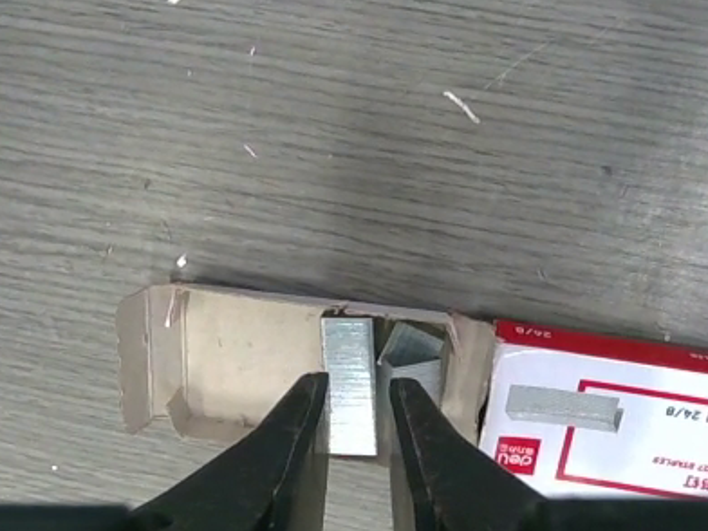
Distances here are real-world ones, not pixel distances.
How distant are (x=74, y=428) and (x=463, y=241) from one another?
0.392 feet

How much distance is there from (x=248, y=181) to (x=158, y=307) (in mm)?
39

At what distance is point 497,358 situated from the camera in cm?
15.5

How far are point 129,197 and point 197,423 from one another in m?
0.060

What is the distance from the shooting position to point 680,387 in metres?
0.150

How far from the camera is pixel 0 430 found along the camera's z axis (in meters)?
0.201

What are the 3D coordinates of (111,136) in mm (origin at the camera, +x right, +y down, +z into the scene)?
(-57, -30, 170)

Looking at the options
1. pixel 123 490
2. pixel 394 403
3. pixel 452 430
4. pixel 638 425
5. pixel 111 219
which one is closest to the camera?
pixel 452 430

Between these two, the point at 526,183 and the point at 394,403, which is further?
the point at 526,183

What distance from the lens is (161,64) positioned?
6.42 inches

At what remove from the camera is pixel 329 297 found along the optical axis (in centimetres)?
17.2

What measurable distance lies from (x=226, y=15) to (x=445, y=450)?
107mm

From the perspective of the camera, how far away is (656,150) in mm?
150

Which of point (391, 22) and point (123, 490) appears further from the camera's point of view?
point (123, 490)

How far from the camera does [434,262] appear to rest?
0.165m

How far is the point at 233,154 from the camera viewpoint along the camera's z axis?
0.545 feet

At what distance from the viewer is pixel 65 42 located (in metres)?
0.165

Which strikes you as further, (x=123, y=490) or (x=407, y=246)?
(x=123, y=490)

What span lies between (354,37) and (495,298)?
6.6 centimetres

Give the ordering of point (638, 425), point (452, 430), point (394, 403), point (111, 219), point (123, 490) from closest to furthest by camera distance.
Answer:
point (452, 430) → point (394, 403) → point (638, 425) → point (111, 219) → point (123, 490)

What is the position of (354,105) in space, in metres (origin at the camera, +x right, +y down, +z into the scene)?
(0.000, -0.035, 0.158)

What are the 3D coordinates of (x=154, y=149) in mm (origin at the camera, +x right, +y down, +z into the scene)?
(-47, -27, 169)
